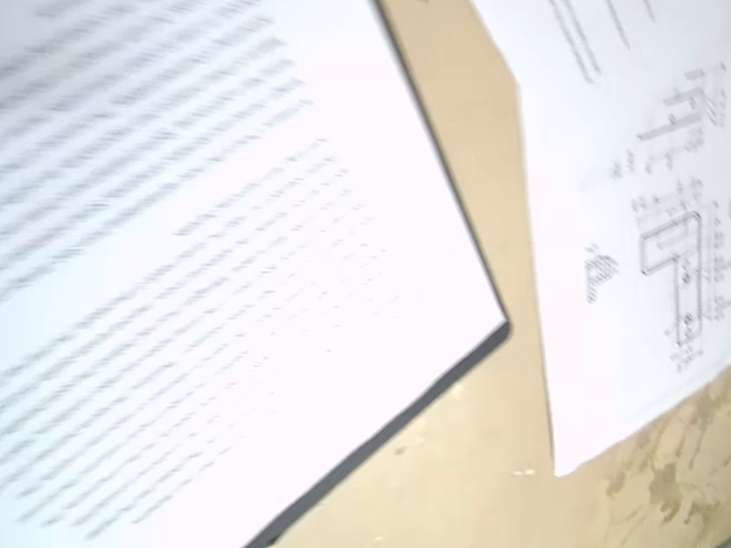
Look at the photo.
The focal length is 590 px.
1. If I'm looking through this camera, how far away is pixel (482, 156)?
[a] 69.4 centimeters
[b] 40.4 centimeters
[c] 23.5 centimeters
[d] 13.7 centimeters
[c]
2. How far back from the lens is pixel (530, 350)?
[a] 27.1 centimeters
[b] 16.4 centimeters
[a]
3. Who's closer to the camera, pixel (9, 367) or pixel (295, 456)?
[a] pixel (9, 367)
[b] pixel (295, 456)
[a]
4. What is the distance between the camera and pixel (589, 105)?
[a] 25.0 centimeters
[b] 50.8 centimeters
[a]
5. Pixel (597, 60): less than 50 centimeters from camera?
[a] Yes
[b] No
[a]
